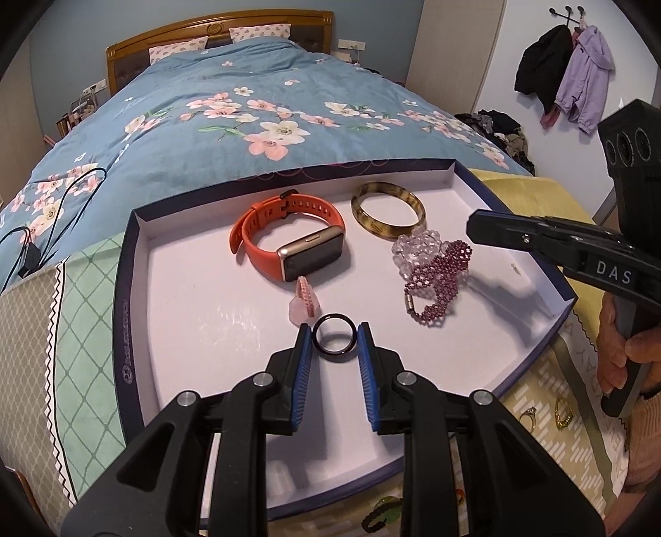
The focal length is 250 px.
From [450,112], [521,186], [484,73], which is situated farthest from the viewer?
[450,112]

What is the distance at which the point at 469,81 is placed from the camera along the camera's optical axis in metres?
1.360

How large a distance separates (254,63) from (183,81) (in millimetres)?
576

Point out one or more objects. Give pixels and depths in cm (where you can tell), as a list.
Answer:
- pink ring [304,304]
- tortoiseshell bangle [389,215]
- green ring [387,516]
- clear crystal bracelet [417,248]
- white tray [124,309]: 10.0 cm
- black ring [333,339]

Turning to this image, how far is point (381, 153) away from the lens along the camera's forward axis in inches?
16.32

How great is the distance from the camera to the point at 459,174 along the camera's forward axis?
232 mm

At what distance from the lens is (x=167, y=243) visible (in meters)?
0.157

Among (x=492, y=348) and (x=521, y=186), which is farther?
(x=521, y=186)

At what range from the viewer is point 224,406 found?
0.224 feet

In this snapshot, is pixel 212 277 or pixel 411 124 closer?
pixel 212 277

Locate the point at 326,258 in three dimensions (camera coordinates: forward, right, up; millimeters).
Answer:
(156, -4, 5)

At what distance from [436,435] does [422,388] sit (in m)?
0.020

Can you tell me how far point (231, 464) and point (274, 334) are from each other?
0.287 feet

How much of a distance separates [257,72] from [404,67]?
179.5 cm

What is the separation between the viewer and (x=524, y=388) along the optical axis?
121 mm

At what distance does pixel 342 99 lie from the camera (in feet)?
2.332

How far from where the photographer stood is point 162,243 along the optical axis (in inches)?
6.11

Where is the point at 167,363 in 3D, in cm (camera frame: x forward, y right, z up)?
(10.9, -9.0, -5.3)
